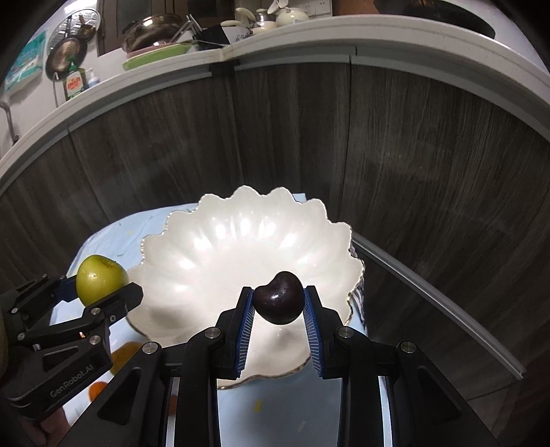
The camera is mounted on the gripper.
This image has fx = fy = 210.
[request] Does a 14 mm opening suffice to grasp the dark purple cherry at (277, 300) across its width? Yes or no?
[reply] no
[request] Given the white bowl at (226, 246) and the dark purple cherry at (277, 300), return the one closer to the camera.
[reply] It looks like the dark purple cherry is nearer.
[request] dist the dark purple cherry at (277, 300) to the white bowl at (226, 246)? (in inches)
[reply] About 9.4 in.
